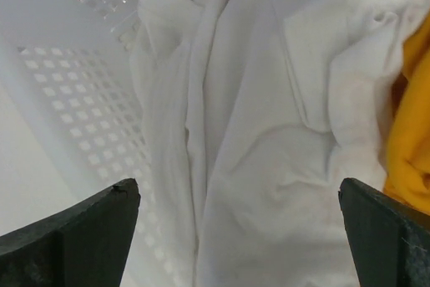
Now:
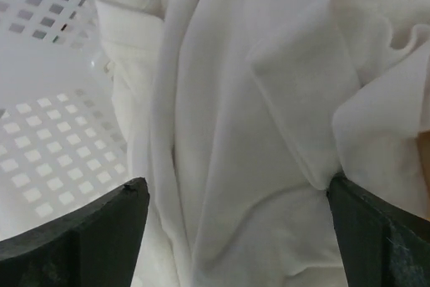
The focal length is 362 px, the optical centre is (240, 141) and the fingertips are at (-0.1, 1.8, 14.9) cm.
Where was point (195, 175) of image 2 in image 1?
[221, 108]
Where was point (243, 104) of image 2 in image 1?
[266, 60]
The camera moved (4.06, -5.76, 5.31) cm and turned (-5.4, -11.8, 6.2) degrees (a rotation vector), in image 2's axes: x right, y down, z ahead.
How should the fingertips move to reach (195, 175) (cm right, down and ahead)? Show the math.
Match in image 1: (221, 108)
Lens distortion: small
With the camera's turn undone = (221, 108) rotated by (5.4, 11.8, -6.2) degrees = (291, 71)
Shift in y = 71 - 175 = -104 px
Pixels from centre = 71 - 141 = -70 px
Depth = (focal length * move down - pixels from centre * move ahead) / shift = (362 * (-5.76) - (-70) * 5.31) / (-104) = (-2085.12 - (-371.7)) / (-104) = -1713.42 / (-104) = 16.5 cm
Right of the camera = (x - centre x) * depth / focal length = (195 - 240) * 16.5 / 362 = -2.1 cm
Down from the camera = (y - centre y) * depth / focal length = (175 - 141) * 16.5 / 362 = 1.5 cm
Offset = (right, down, depth) - fingertips = (-2.1, 1.5, 16.5) - (-0.1, 1.8, 14.9) = (-2.0, -0.3, 1.6) cm
Is that point where the fingertips would close? maybe
